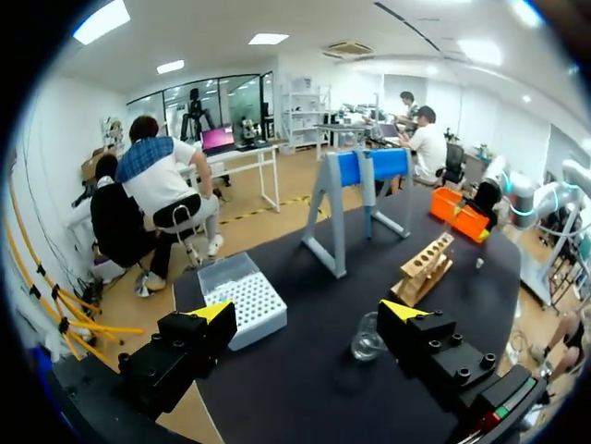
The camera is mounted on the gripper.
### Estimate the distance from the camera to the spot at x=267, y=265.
0.49 m.

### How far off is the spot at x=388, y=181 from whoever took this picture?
0.57 m.

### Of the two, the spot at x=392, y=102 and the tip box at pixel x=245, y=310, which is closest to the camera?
The tip box at pixel x=245, y=310.

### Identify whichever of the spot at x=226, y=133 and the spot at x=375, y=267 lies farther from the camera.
The spot at x=226, y=133.

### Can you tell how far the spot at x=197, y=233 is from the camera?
1.83 m.

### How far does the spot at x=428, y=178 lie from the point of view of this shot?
1.82 m.

